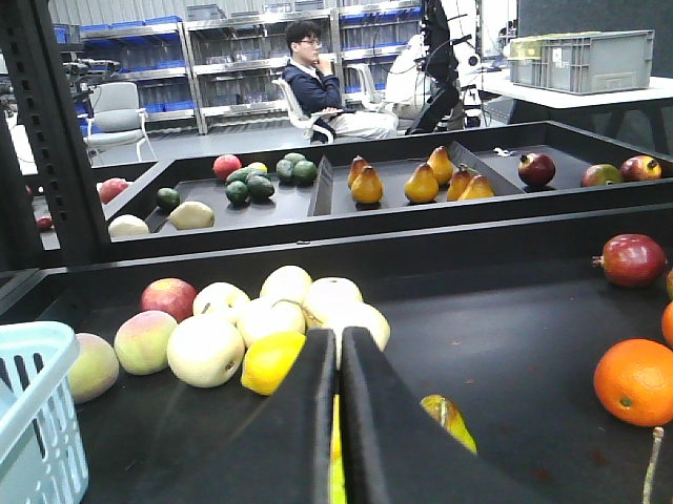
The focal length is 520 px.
### Estimate depth: pixel (36, 97). Measure in millimetres. Number only.
754

### How far does the camera sit from pixel (508, 291)? Measure in millimetres. Number only.
760

### From this vantage point, how far off is pixel (426, 426)? Measure in millimetres. Number only.
78

### how far pixel (546, 145) from pixel (663, 258)
Measure in millimetres. Number only.
946

### Between pixel (663, 258) and pixel (95, 198), what's closest to the camera?
pixel (663, 258)

### What's the camera's distance to pixel (303, 210)? Measure in millimetres. Number only.
1231

### Camera distance of pixel (546, 145)? Measure in millimetres. Number only.
1582

### Between pixel (95, 198) and pixel (303, 210), how far is it? Measure in millimetres. Number only.
485

